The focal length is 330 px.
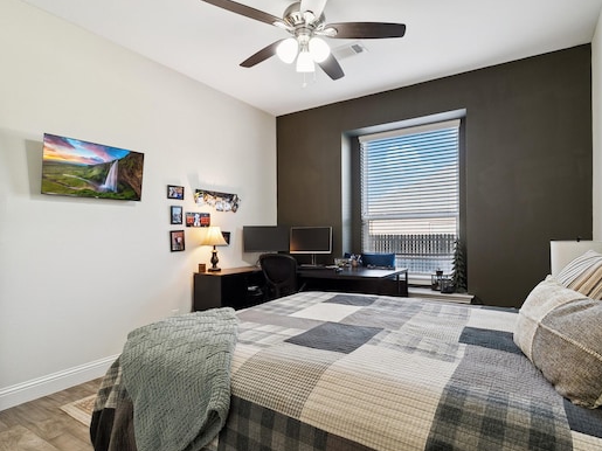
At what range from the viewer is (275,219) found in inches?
190

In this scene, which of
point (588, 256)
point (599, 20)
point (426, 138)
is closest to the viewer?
point (588, 256)

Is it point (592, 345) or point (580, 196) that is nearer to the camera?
point (592, 345)

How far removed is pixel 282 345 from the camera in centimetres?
130

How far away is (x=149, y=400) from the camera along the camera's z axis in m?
1.22

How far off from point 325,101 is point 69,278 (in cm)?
327

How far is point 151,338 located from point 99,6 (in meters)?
2.54

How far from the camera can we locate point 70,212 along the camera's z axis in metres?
2.76

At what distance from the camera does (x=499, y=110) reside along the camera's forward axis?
3.18m

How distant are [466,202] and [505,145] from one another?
66 cm

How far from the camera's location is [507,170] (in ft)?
10.3

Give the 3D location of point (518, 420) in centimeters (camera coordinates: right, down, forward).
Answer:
(51, 46, 73)

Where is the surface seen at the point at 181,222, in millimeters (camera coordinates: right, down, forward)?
(-1218, -29, 3552)

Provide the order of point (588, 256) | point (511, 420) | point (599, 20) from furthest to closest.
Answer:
point (599, 20), point (588, 256), point (511, 420)

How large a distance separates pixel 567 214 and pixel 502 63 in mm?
1605

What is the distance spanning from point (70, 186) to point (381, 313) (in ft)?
8.25

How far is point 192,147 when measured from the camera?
3.67 meters

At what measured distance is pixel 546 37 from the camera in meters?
2.71

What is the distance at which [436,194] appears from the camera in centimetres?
383

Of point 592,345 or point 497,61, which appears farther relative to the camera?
point 497,61

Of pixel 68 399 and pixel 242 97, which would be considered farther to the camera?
pixel 242 97

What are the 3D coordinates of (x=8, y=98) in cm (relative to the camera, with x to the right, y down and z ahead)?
(-200, -88, 247)

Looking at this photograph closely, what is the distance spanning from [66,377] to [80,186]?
1472mm
